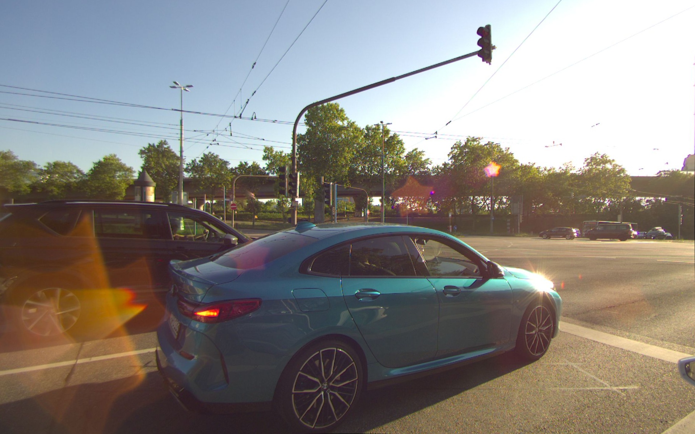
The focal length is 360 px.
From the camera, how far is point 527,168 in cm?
6929

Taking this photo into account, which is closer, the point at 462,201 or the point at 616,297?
the point at 616,297

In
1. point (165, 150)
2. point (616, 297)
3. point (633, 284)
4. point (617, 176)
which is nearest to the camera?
point (616, 297)

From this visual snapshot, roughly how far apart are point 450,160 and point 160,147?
57024mm

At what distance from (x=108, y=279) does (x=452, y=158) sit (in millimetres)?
71982

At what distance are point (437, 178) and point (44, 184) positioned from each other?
8779cm

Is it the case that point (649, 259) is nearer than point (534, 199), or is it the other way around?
point (649, 259)

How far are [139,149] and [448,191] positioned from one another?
59.4m

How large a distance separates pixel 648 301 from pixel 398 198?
71600 mm

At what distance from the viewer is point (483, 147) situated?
69.8 metres

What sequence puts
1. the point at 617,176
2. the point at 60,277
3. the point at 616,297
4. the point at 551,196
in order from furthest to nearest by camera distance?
1. the point at 617,176
2. the point at 551,196
3. the point at 616,297
4. the point at 60,277

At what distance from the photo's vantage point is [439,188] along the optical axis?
73.1 meters

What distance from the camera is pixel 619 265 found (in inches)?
490

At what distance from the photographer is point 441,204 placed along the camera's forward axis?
79.4m

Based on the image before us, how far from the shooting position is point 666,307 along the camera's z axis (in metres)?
6.38

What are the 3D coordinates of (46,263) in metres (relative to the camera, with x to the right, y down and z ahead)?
(-3.51, 0.49, 4.12)

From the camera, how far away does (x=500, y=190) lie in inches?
2570

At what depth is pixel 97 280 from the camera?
14.5ft

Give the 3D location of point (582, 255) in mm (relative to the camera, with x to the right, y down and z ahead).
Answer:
(10237, 1528, 15710)

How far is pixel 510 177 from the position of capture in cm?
6599

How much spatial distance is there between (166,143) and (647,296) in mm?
75191

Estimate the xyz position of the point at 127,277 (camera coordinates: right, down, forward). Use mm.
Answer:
(-2836, 713, 4536)

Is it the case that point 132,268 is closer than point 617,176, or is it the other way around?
point 132,268
